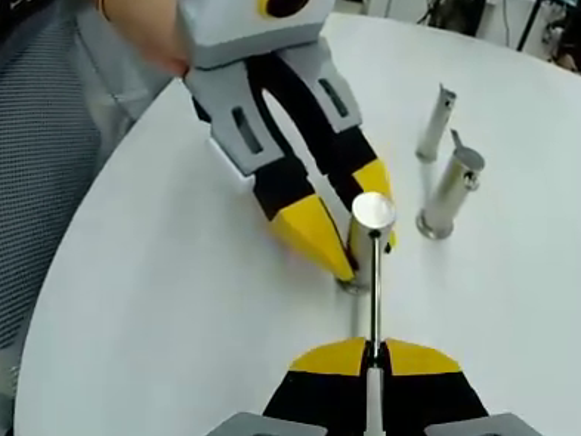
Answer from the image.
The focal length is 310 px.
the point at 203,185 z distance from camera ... 228 mm
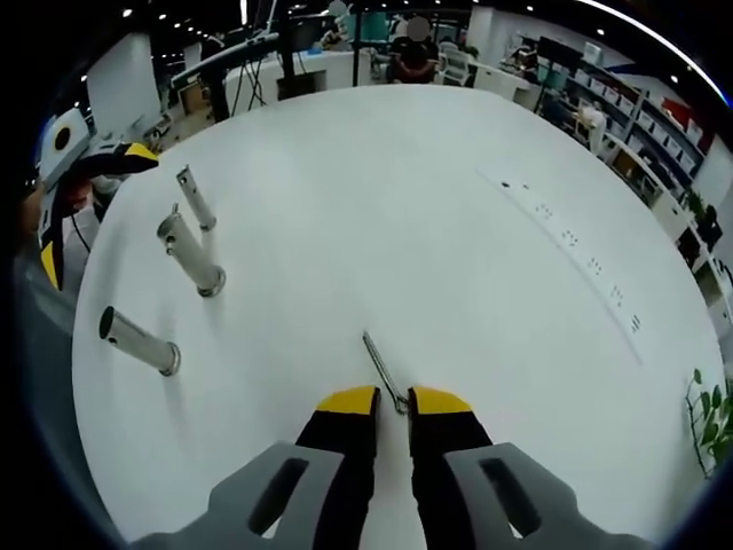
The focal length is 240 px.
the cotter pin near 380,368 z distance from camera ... 128 mm
